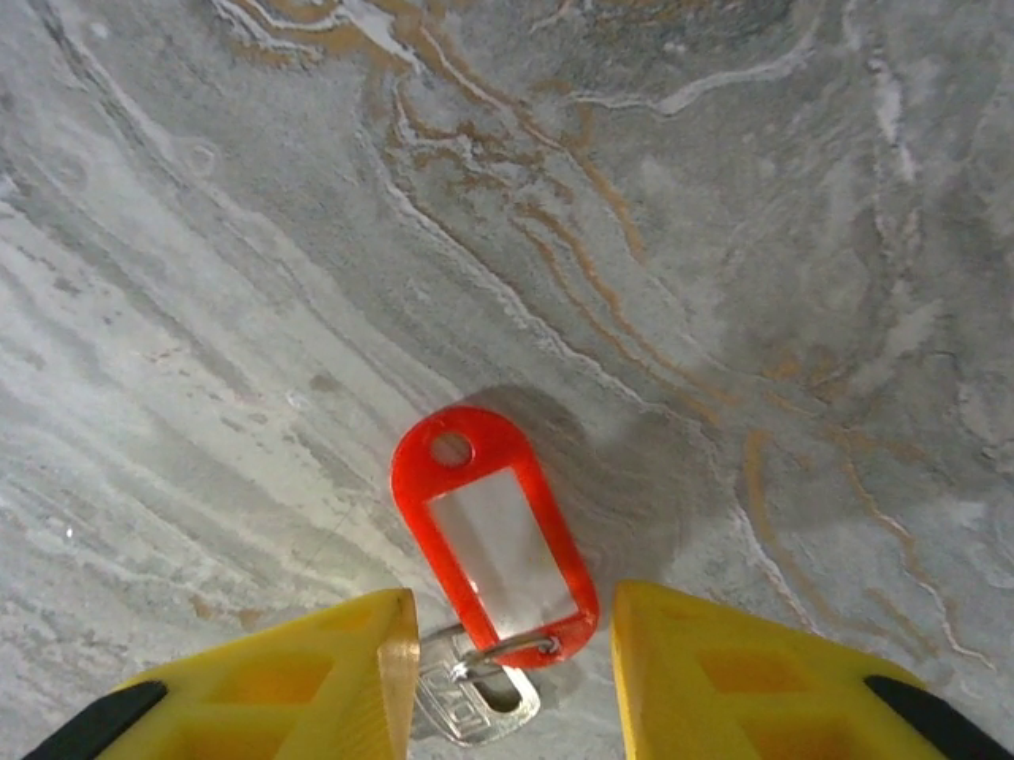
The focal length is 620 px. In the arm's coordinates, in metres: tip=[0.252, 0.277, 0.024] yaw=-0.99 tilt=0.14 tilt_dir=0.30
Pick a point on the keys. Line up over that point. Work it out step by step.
Keys: at (495, 547)
Going straight down, the gripper lands at: (514, 591)
Offset right in the picture ≈ -0.003 m
Offset up in the picture ≈ 0.009 m
Picture right, in the arm's axes = (cos(yaw), sin(yaw)) = (cos(-0.99), sin(-0.99)) = (0.549, -0.836)
Picture up, in the arm's axes = (-sin(yaw), cos(yaw)) = (0.836, 0.549)
Move = offset right × picture right + offset up × picture up = -0.003 × (0.549, -0.836) + 0.009 × (0.836, 0.549) = (0.006, 0.007) m
New position = tip + move = (0.252, 0.277) + (0.006, 0.007) = (0.258, 0.284) m
Length of the move = √(0.006² + 0.007²) = 0.009 m
Already lined up (within 0.02 m)? 0.009 < 0.02, so yes
